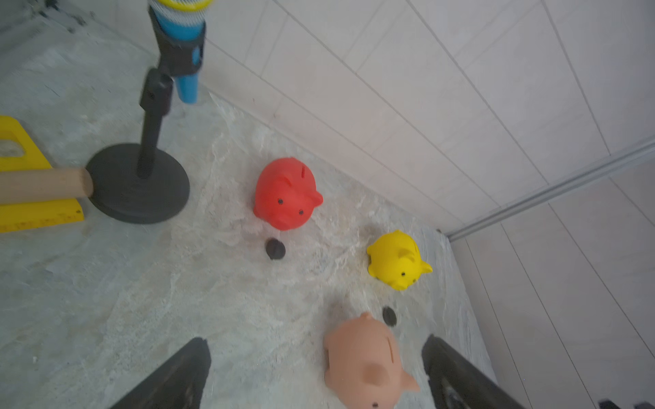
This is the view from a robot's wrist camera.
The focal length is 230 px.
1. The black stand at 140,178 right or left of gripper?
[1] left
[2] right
1
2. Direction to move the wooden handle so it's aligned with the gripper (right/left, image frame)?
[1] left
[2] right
2
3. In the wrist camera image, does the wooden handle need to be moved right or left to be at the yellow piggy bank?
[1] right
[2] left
1
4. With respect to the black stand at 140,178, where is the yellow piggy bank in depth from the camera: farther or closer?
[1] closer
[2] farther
2
